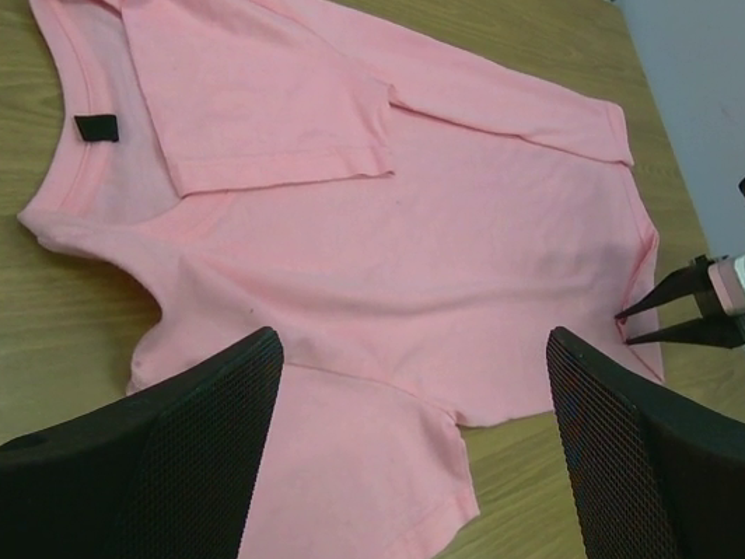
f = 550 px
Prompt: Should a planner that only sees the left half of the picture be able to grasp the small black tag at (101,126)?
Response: yes

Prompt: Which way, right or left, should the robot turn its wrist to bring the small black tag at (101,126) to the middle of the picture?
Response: left

